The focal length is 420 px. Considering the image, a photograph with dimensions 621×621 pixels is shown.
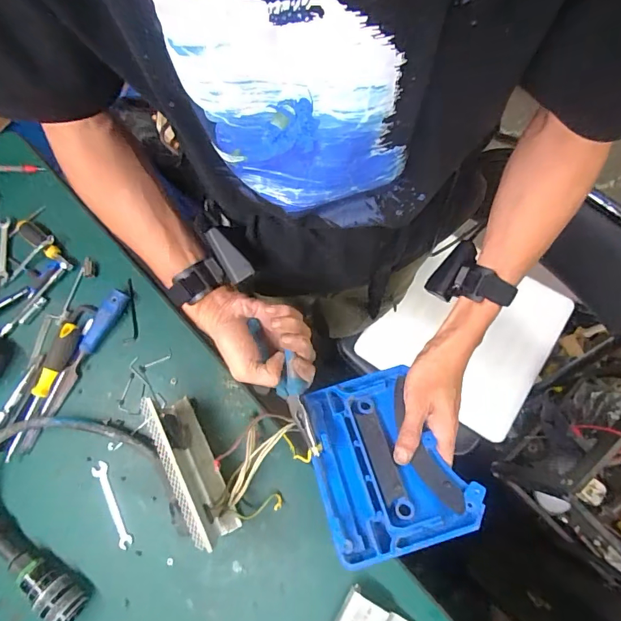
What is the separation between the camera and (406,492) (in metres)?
0.408

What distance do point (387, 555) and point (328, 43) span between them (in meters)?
0.405

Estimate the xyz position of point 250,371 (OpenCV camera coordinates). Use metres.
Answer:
(-0.063, 0.063, 0.433)

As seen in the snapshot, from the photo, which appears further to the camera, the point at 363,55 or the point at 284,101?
the point at 284,101

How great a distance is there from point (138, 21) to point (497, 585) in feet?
3.753

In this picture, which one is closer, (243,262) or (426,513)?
(426,513)

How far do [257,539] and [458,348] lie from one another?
379 mm

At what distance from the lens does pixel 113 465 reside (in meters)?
0.609

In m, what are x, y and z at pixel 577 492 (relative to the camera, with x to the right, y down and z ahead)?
(0.424, 0.290, 0.664)

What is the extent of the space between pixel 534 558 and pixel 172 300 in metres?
0.952

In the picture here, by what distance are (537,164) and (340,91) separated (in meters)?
0.224

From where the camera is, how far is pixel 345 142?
29.6 cm

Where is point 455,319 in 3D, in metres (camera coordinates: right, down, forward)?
(0.153, 0.010, 0.441)

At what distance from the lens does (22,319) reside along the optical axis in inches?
26.39

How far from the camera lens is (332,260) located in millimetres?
478

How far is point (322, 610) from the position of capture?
1.766 feet

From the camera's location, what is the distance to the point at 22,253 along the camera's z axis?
696mm

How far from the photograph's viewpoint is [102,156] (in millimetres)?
411

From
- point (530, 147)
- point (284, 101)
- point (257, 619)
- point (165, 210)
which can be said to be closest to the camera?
point (284, 101)

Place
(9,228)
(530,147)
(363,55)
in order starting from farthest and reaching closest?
(9,228)
(530,147)
(363,55)

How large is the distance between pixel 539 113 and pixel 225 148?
288mm

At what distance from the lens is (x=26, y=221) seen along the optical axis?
2.333ft
